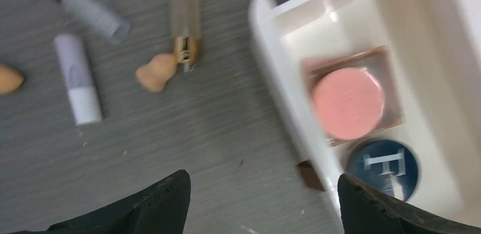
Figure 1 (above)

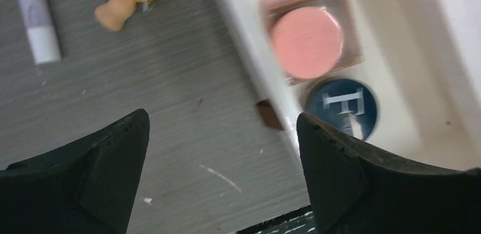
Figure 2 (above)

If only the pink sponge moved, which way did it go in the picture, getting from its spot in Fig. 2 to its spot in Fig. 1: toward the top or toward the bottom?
toward the bottom
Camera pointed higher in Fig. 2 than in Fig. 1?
no
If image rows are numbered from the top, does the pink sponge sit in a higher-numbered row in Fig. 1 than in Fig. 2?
yes
